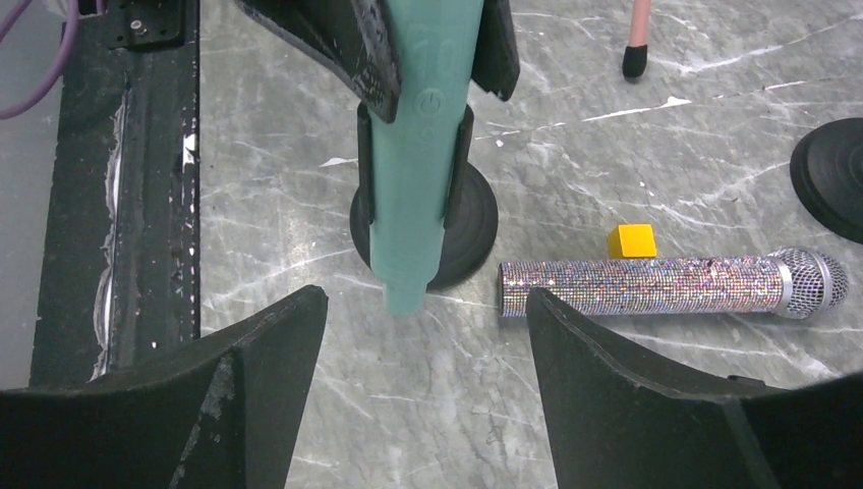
> What is the remaining forward travel for the fingers to reach the black stand at x=471, y=203? I need it in centimeters.
16.5 centimeters forward.
> Is the glittery copper microphone left or right of the gripper, and by how much? I need it in centimeters.
Should be 23.6 centimeters to the right.
> What's the depth to the glittery copper microphone? I need it in centimeters.
Roughly 28.8 centimeters from the viewpoint.
